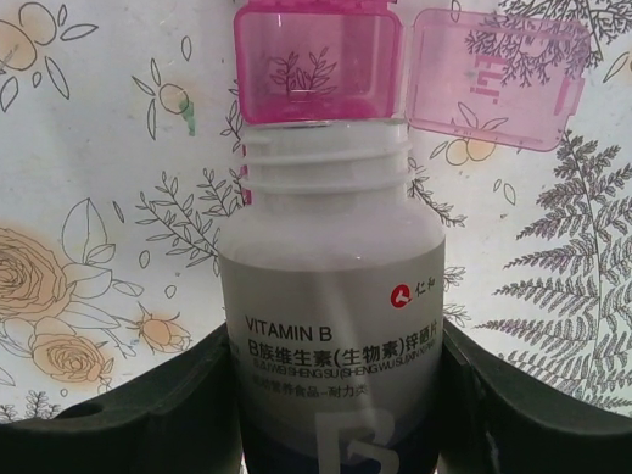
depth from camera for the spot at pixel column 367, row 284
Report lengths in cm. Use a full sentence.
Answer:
Looking through the camera, the spot at pixel column 367, row 284 is about 8.7 cm away.
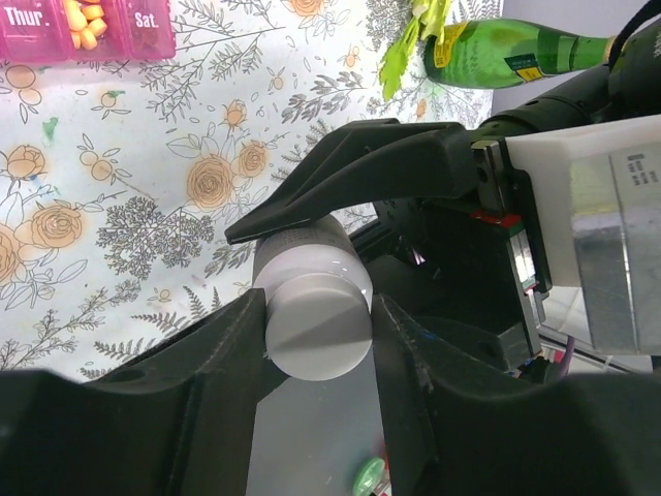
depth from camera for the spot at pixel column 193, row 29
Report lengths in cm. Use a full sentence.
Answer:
Looking through the camera, the spot at pixel column 193, row 29 is about 26.2 cm away.
